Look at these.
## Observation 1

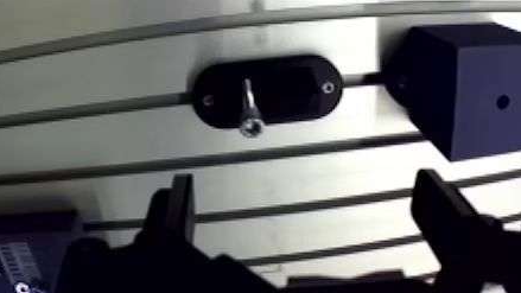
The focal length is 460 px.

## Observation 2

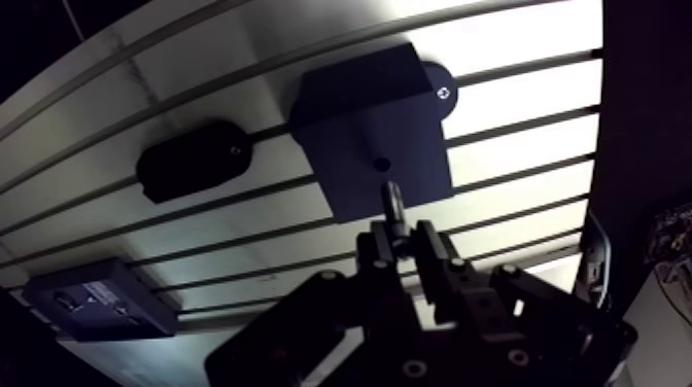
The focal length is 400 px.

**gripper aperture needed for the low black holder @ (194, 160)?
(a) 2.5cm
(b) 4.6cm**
b

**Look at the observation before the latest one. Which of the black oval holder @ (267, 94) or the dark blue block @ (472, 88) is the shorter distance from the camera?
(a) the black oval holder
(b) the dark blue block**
b

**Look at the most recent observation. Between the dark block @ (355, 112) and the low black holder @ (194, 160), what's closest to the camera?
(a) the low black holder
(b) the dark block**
b

